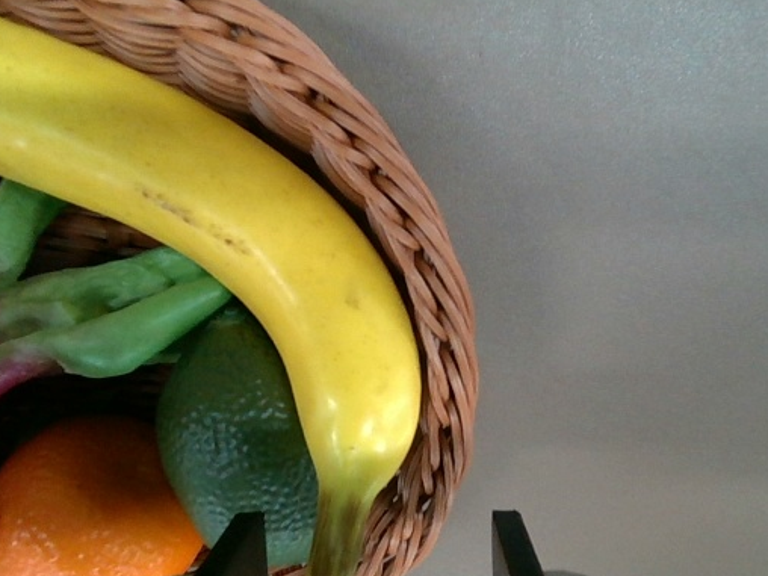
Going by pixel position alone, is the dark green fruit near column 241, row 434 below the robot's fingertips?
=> No.
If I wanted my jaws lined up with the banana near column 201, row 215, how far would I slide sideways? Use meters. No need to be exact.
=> 0.04 m left, roughly.
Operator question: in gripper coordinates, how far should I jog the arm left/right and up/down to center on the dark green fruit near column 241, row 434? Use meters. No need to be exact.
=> Move 0.04 m left and 0.03 m up.
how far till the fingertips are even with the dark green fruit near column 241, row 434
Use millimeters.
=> Around 9 mm to go.
